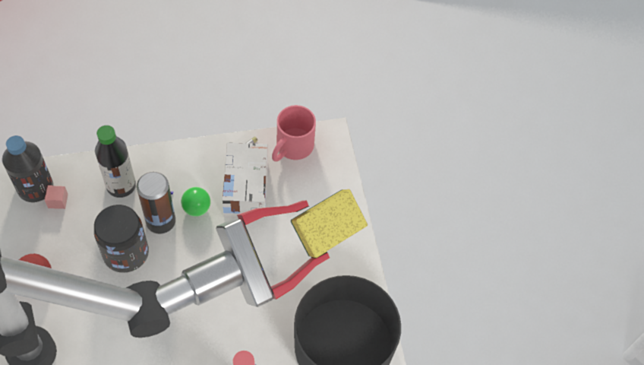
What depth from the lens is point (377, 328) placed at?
59.34 inches

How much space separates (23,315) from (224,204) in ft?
1.298

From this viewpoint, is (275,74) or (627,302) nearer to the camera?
(627,302)

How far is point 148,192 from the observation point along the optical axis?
146.9cm

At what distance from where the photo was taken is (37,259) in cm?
148.6

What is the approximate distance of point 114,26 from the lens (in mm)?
2893

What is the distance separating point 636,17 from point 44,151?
77.77 inches

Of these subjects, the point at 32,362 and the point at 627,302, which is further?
the point at 627,302

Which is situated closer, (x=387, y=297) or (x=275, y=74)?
(x=387, y=297)

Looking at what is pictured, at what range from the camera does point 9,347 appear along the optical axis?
1.334 meters

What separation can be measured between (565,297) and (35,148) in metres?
1.563

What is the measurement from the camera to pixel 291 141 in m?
1.615

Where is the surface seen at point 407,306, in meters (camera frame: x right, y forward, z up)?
(0.235, 2.460, -0.339)

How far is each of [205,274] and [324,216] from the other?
0.211 meters

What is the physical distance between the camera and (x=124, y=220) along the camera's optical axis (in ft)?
4.813

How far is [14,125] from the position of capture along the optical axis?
8.819ft

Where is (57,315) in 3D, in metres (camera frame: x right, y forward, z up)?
(-0.442, 1.496, -0.221)
